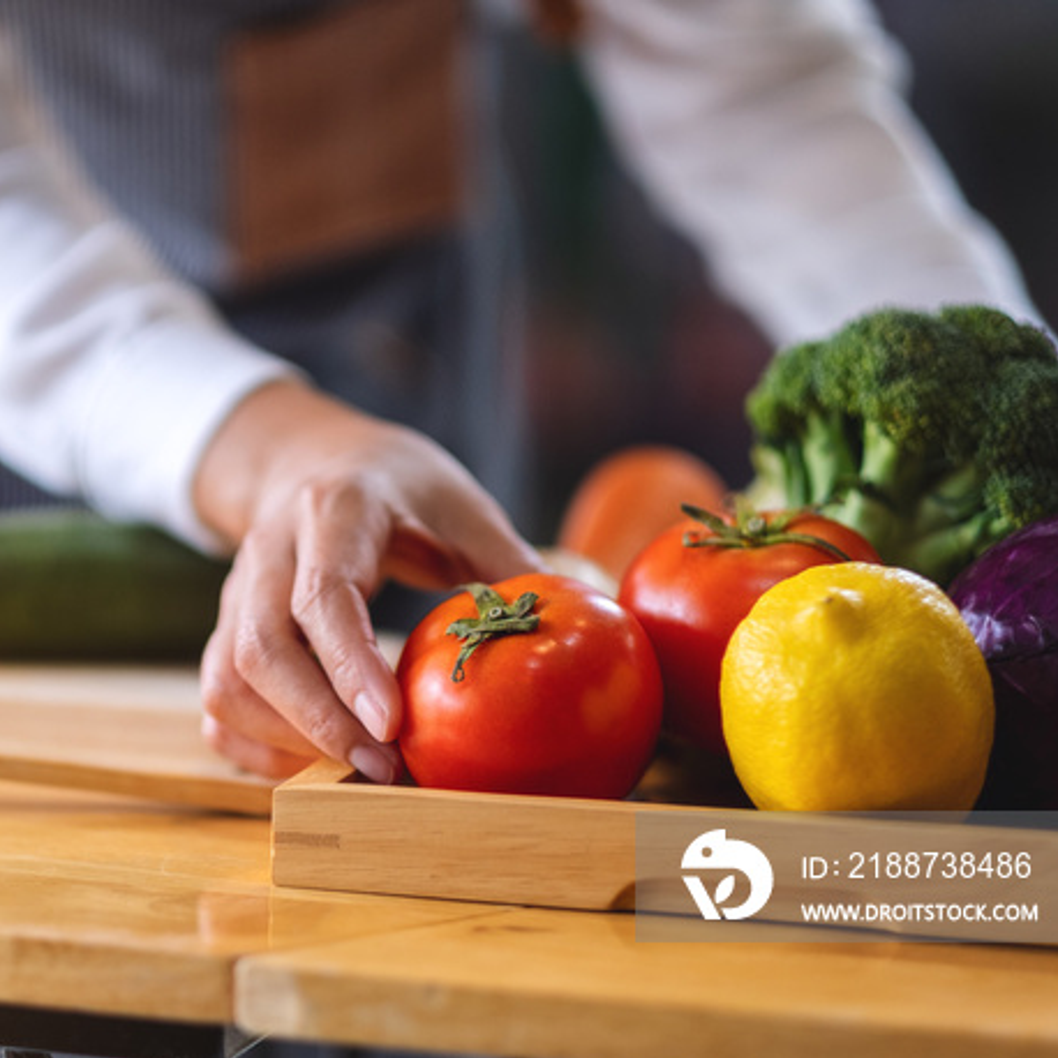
Question: Measure the second red tomato at (719, 599) for me, longest side. Round it. Say it as you would aloud.
Answer: seven centimetres

Question: In the real world, how wide is the yellow lemon? Round it. Say it as you would aloud.
Answer: seven centimetres

Question: In the real world, how wide is the red tomato at (532, 696)? Round it. Say it as you would aloud.
Answer: seven centimetres

Question: What's the 3D distance the second red tomato at (719, 599) to the green cucumber at (31, 587)? Round it. Say it as you would aloud.
Answer: thirty-five centimetres

